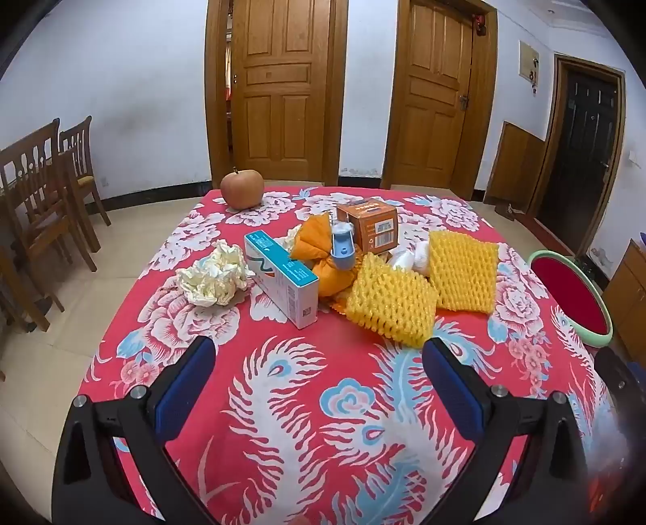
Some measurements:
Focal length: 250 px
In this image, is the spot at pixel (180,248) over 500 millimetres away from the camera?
Nope
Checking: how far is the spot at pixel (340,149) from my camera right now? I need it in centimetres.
169.9 centimetres
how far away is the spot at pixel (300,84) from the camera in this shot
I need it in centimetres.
153.7 centimetres
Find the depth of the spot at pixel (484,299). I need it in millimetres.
212 millimetres
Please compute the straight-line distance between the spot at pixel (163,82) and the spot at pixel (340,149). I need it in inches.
57.6 inches
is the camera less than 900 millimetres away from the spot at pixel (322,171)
Nope
